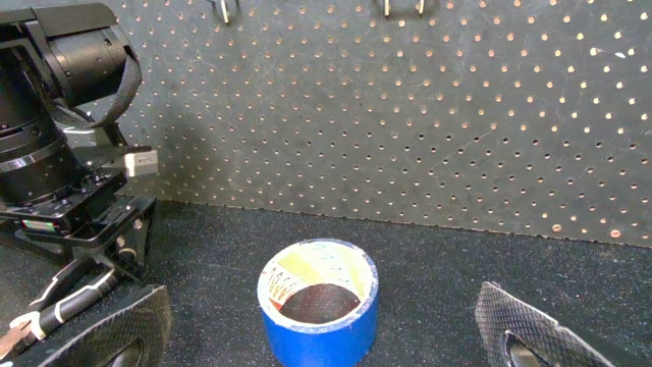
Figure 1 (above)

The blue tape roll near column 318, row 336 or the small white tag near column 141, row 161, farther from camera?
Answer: small white tag
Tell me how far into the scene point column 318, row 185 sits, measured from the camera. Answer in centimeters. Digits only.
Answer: 38.2
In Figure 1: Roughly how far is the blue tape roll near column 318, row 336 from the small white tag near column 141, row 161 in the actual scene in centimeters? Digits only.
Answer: 24.9
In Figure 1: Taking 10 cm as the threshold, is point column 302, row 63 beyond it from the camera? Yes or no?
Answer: yes
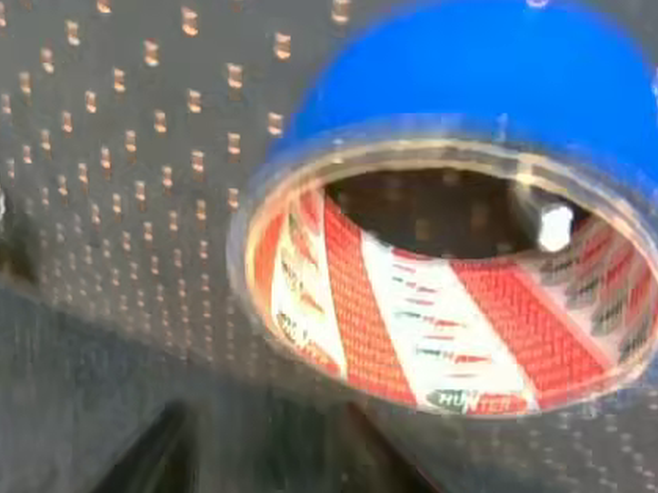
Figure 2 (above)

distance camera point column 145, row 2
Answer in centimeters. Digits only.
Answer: 13.4
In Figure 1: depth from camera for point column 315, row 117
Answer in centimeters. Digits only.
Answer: 34.8
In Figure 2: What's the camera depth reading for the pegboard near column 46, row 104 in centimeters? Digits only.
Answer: 17.3
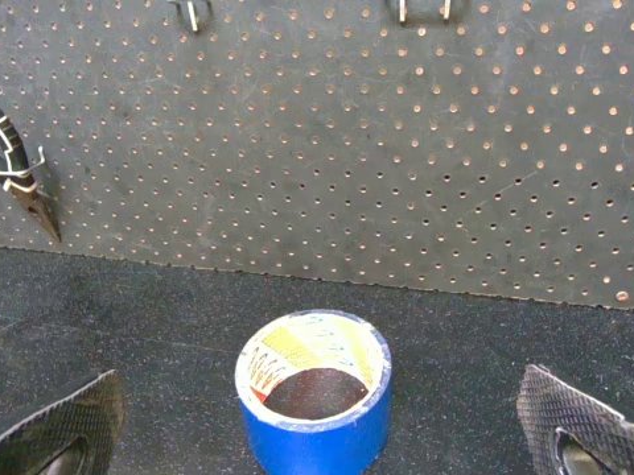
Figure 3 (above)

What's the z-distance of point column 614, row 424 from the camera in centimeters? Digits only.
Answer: 7.0
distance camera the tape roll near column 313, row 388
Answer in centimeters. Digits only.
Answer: 29.1
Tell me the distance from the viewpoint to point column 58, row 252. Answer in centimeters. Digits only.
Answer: 46.9
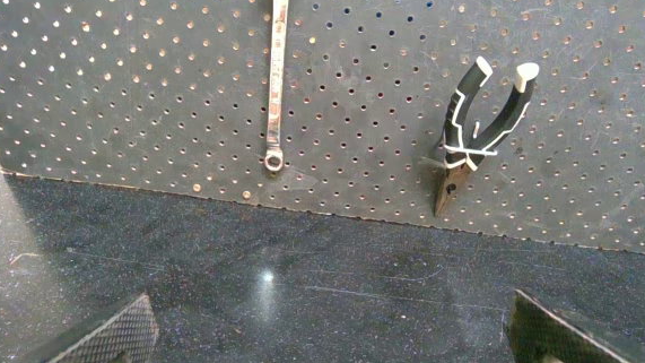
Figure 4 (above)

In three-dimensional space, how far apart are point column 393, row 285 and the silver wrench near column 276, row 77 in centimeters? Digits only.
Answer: 20.5
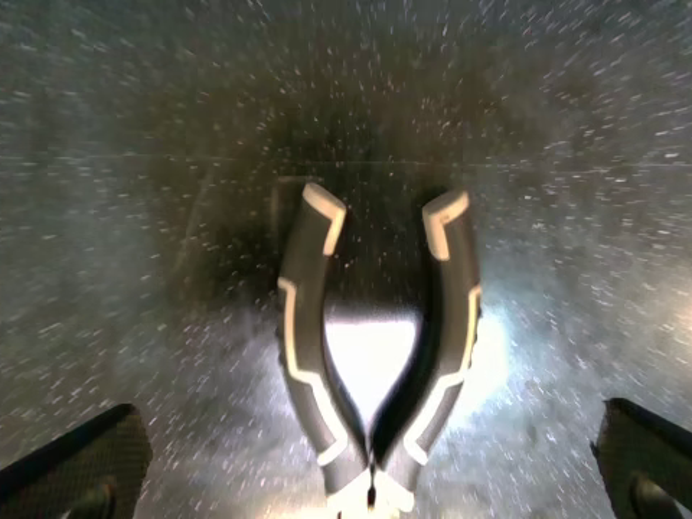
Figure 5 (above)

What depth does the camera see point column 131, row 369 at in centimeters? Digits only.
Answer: 14.5
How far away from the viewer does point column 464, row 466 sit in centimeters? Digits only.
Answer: 16.0
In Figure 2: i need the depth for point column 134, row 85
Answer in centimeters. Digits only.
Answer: 15.7
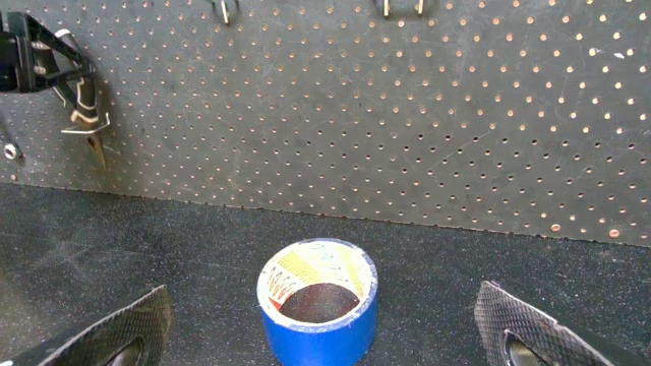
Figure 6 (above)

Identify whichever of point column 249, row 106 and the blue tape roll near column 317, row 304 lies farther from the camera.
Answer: point column 249, row 106
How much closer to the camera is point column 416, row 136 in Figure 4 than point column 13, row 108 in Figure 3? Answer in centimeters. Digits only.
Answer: 6.2
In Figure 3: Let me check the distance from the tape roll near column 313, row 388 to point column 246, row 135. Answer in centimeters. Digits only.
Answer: 20.5
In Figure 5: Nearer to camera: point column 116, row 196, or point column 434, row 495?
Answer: point column 116, row 196
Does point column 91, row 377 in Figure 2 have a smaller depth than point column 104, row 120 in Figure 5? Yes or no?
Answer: no
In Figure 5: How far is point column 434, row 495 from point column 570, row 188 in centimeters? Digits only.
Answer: 11.3
